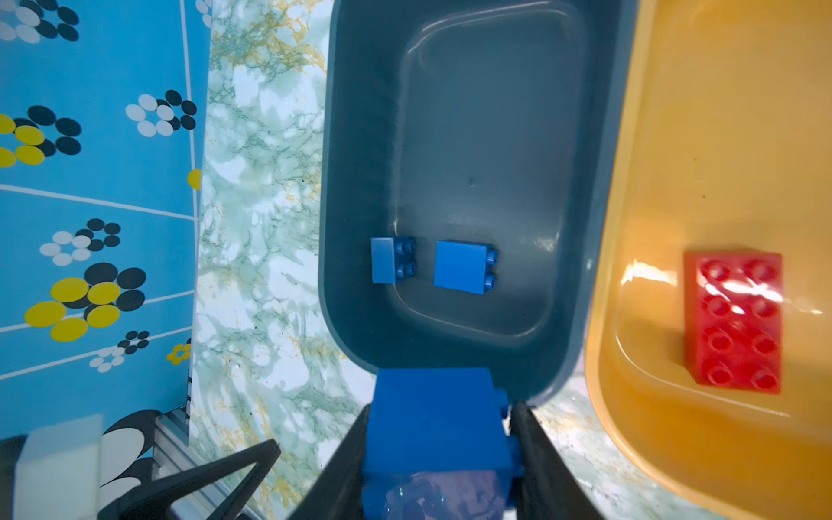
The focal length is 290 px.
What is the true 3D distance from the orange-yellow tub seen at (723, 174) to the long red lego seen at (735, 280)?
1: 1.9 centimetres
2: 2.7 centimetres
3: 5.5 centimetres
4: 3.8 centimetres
3
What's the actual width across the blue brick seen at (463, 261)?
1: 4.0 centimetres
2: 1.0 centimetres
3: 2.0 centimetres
1
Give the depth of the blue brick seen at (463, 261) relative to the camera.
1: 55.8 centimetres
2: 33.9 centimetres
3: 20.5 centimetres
3
